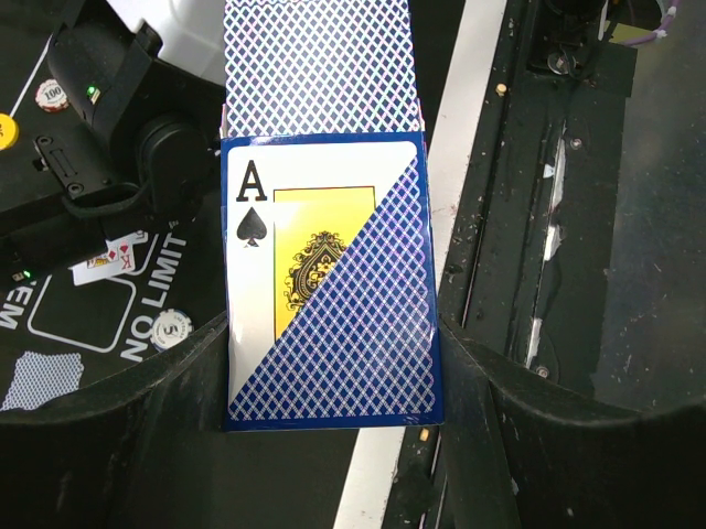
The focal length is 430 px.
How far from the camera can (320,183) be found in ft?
0.444

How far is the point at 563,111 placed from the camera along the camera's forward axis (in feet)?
1.515

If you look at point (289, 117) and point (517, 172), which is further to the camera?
point (517, 172)

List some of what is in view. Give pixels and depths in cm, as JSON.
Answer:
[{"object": "card deck", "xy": [332, 277], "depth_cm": 12.9}]

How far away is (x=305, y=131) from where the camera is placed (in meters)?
0.139

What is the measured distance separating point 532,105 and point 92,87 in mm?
424

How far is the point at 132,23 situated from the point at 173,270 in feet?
0.911

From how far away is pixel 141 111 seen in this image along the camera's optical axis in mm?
202

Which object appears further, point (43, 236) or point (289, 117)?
point (43, 236)

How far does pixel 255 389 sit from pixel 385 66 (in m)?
0.115

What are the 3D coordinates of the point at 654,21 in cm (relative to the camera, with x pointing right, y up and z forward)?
(34.2, 28.4, 48.9)

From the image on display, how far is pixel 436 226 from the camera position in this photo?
1.416 ft

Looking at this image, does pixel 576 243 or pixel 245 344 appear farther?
pixel 576 243

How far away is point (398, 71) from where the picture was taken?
0.146m

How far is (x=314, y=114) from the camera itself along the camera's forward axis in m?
0.141

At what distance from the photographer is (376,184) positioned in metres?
0.135

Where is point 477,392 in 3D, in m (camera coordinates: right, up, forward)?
(0.026, -0.026, 0.091)

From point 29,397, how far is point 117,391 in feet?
1.404
